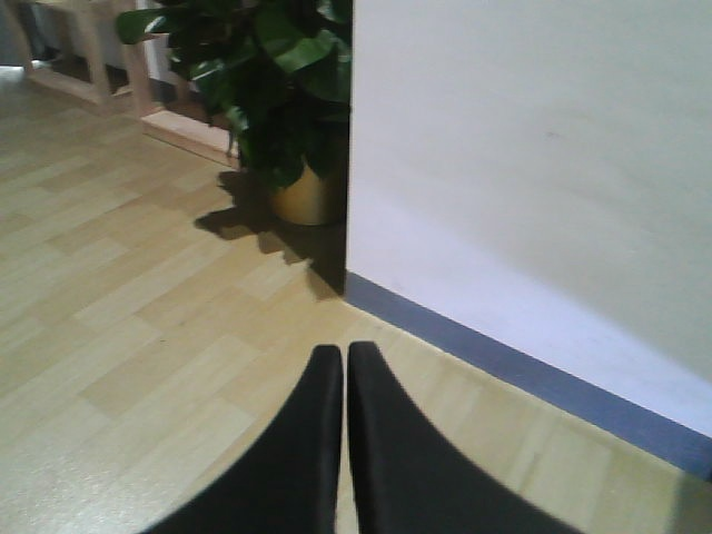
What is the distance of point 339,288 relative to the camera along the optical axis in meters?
1.597

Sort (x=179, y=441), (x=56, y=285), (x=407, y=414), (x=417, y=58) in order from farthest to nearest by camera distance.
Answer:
(x=56, y=285) > (x=179, y=441) > (x=417, y=58) > (x=407, y=414)

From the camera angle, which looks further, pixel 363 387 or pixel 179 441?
pixel 179 441

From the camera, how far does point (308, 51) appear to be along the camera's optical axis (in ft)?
4.128

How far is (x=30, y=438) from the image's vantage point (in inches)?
45.55

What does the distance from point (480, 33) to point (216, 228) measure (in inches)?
44.90

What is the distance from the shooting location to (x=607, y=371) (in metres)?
1.147

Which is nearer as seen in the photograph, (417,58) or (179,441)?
(417,58)

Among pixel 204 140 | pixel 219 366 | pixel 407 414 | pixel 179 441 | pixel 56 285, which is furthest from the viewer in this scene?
pixel 204 140

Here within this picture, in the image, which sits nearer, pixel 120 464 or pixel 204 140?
pixel 120 464

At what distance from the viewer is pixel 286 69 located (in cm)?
122.3

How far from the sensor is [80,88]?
270.3 centimetres

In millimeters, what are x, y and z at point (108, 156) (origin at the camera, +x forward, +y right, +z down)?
(2277, -966, -358)

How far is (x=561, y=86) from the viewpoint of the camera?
94.2 cm

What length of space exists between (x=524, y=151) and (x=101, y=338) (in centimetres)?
110.3

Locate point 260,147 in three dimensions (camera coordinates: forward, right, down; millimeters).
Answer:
(1535, -231, -268)

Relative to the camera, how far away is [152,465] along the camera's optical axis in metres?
1.116

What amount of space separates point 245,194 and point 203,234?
28.5cm

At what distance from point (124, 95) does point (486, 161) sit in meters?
2.118

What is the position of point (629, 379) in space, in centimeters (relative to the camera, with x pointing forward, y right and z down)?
(112.8, 57.8, 27.7)

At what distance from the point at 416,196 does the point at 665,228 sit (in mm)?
485

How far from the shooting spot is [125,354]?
1365mm

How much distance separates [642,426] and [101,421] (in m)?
1.145
